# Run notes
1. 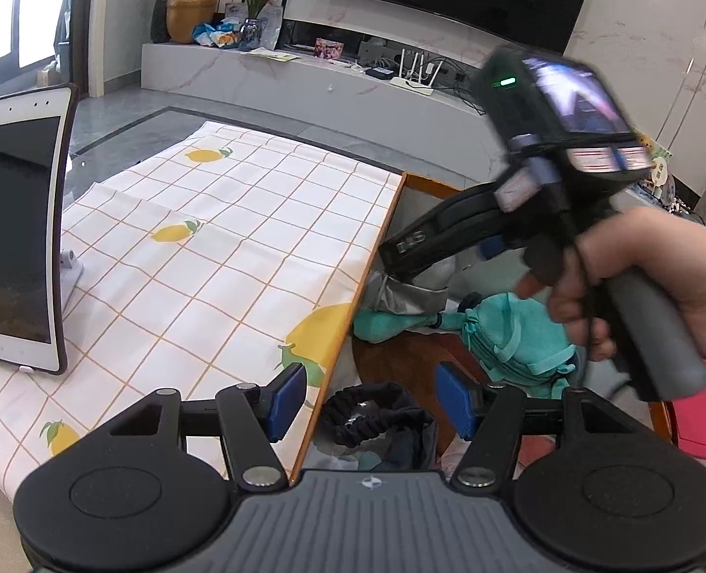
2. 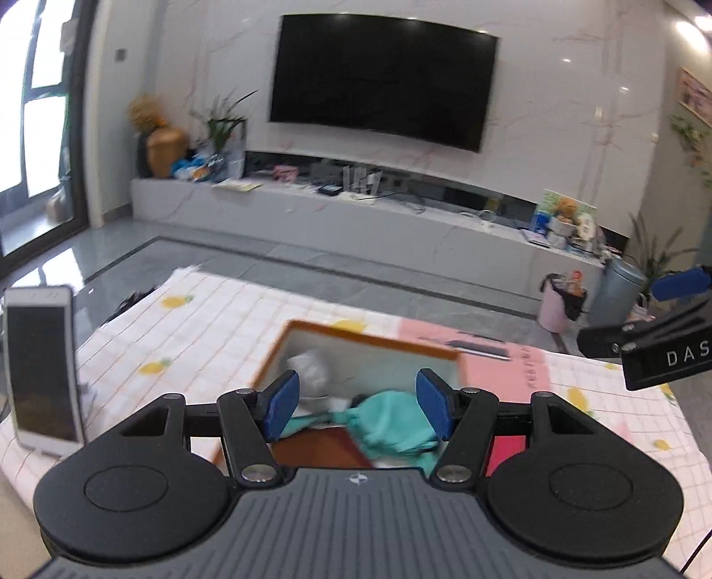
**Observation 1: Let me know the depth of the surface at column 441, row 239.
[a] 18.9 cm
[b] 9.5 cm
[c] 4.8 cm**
a

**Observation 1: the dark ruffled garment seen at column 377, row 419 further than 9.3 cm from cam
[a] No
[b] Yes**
b

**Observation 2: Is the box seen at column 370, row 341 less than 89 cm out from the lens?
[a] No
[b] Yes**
b

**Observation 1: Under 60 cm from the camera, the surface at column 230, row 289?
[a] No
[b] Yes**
b

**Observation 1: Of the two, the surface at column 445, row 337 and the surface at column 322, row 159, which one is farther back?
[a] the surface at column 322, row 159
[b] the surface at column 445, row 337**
a

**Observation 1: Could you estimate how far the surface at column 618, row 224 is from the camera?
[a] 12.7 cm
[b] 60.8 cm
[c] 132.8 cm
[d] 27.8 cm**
a

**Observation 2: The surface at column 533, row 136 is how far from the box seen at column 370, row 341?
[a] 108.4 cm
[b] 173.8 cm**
b

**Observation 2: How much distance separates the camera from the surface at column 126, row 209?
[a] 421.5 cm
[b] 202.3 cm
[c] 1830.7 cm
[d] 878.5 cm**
b

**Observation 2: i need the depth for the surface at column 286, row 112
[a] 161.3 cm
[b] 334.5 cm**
a

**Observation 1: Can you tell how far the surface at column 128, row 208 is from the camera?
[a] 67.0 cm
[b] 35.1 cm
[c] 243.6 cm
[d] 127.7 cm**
b

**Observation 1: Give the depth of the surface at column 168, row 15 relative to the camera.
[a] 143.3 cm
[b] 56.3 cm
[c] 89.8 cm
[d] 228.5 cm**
a

